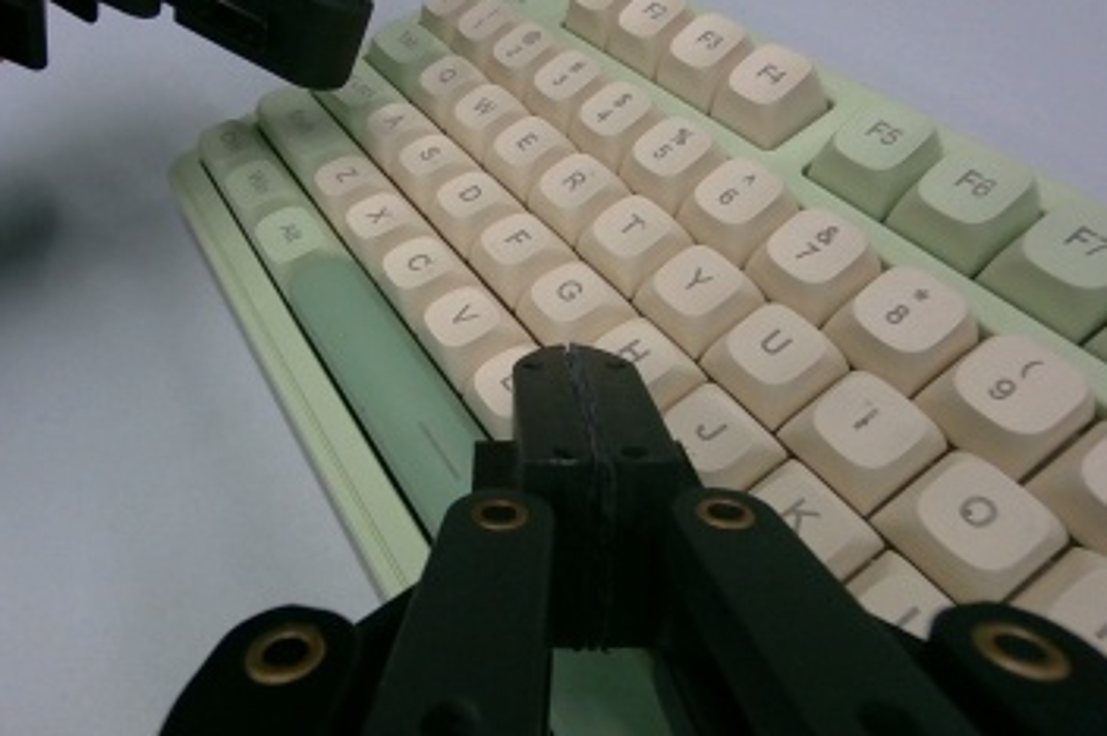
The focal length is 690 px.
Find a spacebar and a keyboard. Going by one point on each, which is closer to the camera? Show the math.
Spacebar: pixel (419, 426), depth ≈ 12.2 cm
Keyboard: pixel (586, 171), depth ≈ 14.8 cm
Compare the depths: 12.2 < 14.8
Closer to the camera: spacebar
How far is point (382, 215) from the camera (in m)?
0.154
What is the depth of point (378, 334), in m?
0.137
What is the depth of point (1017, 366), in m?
0.101
